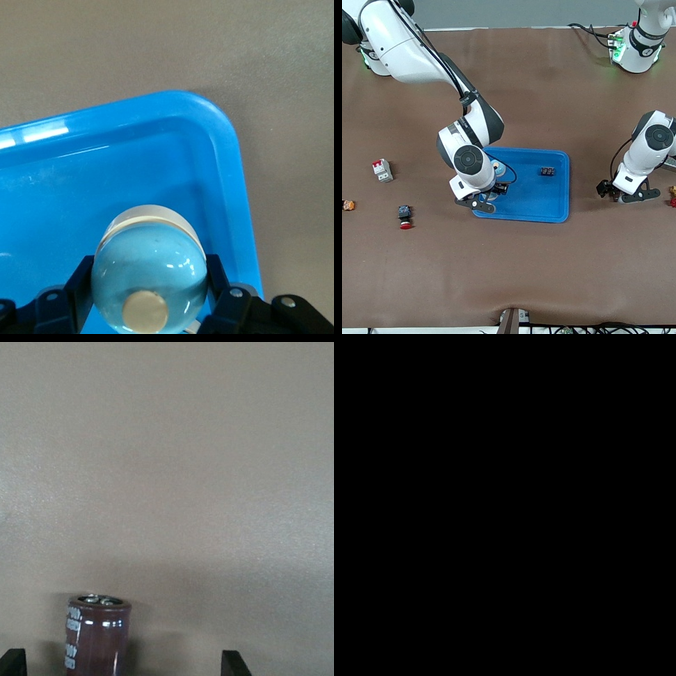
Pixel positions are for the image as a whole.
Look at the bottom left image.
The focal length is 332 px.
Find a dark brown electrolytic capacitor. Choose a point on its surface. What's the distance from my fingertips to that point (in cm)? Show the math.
Where the fingertips would meet: pixel (124, 668), depth ~ 16.4 cm
Dark brown electrolytic capacitor: pixel (96, 667), depth ~ 14.1 cm
Forward = object depth - fingertip depth = 14.1 - 16.4 = -2.3 cm
Right of the fingertips ~ -1.0 cm
Down from the fingertips ~ -0.9 cm
Distance = sqrt(forward**2 + right**2 + down**2) = sqrt((-2.3)**2 + (-1.0)**2 + (-0.9)**2) = 2.7 cm
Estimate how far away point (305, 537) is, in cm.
17.5
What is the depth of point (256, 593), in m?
0.174
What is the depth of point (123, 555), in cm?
17.0
